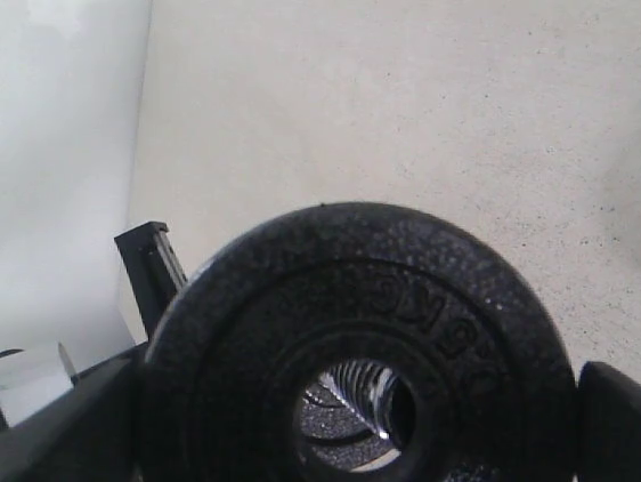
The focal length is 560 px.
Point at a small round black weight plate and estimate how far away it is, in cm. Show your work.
Position in the image: (327, 286)
Edges: (143, 375), (571, 375)
Size in the image = 571 - 143 = 428 px
True size ≈ 7.2 cm
Depth = focal length × true size / size in the image = 560 × 7.2 / 428 = 9.4 cm
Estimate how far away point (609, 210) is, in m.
0.248
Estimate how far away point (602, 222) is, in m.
0.250
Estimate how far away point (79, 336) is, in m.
0.852
